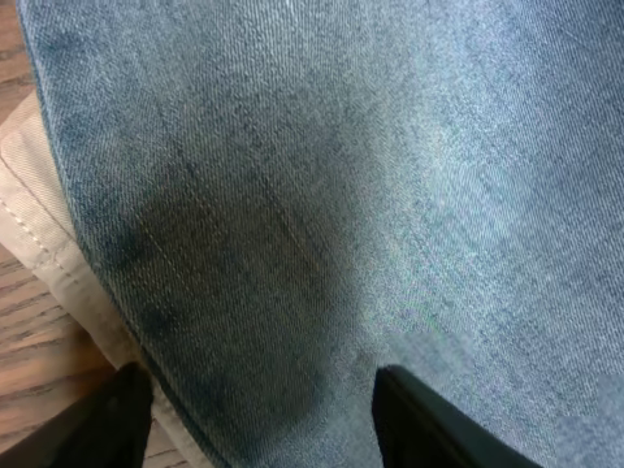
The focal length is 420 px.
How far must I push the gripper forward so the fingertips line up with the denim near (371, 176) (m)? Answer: About 0.031 meters
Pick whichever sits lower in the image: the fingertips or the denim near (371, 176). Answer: The fingertips
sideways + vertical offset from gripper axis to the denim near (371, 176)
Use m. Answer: Right 0.028 meters / up 0.040 meters
